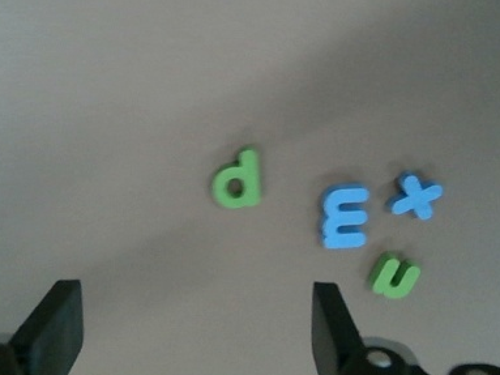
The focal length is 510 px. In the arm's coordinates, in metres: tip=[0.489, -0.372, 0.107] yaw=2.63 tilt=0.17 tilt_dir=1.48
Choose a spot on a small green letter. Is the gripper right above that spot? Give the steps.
Small green letter: at (242, 175)
Going straight down, the gripper lands at: (192, 188)
Gap right in the image ≈ 0.026 m
Gap up in the image ≈ 0.009 m
Image right, in the arm's axes = (cos(yaw), sin(yaw)) = (cos(2.63), sin(2.63)) = (-0.872, 0.490)
Image up, in the arm's axes = (-sin(yaw), cos(yaw)) = (-0.490, -0.872)
Move = gap right × image right + gap up × image up = 0.026 × (-0.872, 0.490) + 0.009 × (-0.490, -0.872) = (-0.027, 0.005) m
Goal = tip + move = (0.489, -0.372) + (-0.027, 0.005) = (0.462, -0.367) m
Length of the move = √((-0.027)² + 0.005²) = 0.027 m
Lined up (within 0.02 m)? 0.027 ≥ 0.02, so no
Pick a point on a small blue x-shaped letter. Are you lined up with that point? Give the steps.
Small blue x-shaped letter: at (419, 195)
Going straight down, the gripper lands at: (192, 188)
Gap right in the image ≈ 0.127 m
Gap up in the image ≈ -0.008 m
Image right, in the arm's axes = (cos(yaw), sin(yaw)) = (cos(2.63), sin(2.63)) = (-0.872, 0.490)
Image up, in the arm's axes = (-sin(yaw), cos(yaw)) = (-0.490, -0.872)
Move = gap right × image right + gap up × image up = 0.127 × (-0.872, 0.490) + (-0.008) × (-0.490, -0.872) = (-0.107, 0.069) m
Goal = tip + move = (0.489, -0.372) + (-0.107, 0.069) = (0.382, -0.303) m
Length of the move = √((-0.107)² + 0.069²) = 0.127 m
Lined up (within 0.02 m)? 0.127 ≥ 0.02, so no
